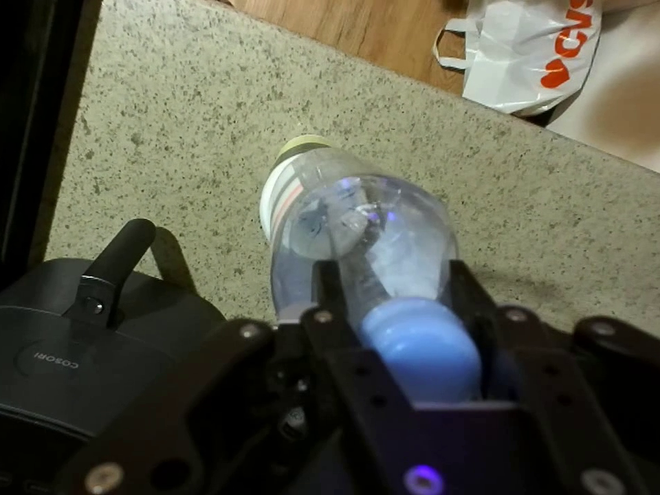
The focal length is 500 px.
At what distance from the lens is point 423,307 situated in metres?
0.144

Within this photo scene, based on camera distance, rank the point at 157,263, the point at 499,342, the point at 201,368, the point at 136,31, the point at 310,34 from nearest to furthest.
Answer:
the point at 201,368 → the point at 499,342 → the point at 136,31 → the point at 157,263 → the point at 310,34

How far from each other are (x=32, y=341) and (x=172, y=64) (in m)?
0.316

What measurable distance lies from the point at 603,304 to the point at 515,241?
149mm

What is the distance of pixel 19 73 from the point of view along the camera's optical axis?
0.477 metres

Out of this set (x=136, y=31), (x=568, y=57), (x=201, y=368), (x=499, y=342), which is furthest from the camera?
(x=568, y=57)

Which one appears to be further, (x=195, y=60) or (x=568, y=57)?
(x=568, y=57)

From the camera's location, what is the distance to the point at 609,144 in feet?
3.511

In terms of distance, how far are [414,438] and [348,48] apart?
137.6 cm

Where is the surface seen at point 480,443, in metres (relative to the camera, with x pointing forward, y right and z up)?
(0.090, 0.026, -0.034)

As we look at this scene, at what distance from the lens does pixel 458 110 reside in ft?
1.884

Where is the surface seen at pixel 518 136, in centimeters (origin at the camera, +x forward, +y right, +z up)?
(58.6, 21.3, 12.6)

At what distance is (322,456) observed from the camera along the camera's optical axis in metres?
0.086

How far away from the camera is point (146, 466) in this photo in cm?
7.9

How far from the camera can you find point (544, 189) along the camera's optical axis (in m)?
0.607

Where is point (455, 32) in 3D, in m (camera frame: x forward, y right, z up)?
(1.338, 0.325, 0.561)

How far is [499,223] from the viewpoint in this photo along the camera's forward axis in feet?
2.018

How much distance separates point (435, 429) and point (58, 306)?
461 millimetres

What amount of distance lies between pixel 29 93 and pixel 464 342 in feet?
1.677

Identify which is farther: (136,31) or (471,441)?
(136,31)

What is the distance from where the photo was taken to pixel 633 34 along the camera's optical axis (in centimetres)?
113.5

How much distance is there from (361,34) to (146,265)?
98.5 cm

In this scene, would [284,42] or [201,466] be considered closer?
[201,466]
